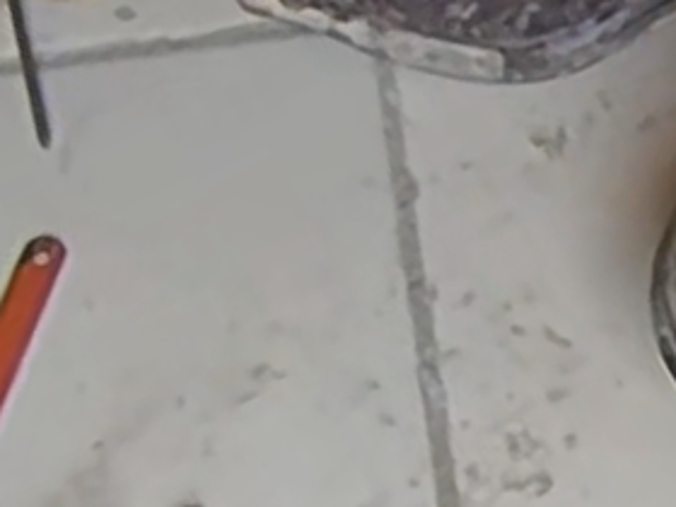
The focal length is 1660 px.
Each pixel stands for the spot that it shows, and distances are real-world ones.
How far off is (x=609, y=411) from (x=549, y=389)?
0.015 meters

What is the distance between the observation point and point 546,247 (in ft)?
1.382

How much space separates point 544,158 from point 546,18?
0.122 ft

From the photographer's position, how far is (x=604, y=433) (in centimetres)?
39.7

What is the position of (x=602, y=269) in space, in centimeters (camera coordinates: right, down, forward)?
(6.7, 0.4, 41.7)

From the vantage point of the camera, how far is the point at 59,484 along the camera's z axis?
1.318 feet

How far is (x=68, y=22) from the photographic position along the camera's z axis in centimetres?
46.4

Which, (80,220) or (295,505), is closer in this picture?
(295,505)

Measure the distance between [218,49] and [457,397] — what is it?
12.2 centimetres

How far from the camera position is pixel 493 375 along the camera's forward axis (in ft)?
1.334

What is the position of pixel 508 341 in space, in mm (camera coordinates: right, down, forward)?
(42, 22, 410)

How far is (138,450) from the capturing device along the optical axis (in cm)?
40.4

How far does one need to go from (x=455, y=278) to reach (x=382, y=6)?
0.074m

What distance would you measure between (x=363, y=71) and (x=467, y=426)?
105 millimetres

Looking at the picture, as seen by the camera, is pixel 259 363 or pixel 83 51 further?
pixel 83 51

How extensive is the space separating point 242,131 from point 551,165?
83 mm

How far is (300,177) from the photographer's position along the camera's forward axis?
43.5cm

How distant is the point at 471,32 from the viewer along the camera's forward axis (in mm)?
425

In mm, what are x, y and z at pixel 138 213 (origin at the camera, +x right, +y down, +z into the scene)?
(-52, -11, 435)

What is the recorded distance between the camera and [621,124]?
17.09 inches
